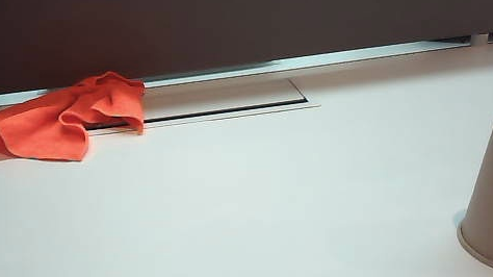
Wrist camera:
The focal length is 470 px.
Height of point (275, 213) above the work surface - 0.0cm
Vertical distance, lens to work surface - 23.7cm
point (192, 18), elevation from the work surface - 9.8cm
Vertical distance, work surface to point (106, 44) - 7.7cm
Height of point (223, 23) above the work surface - 8.6cm
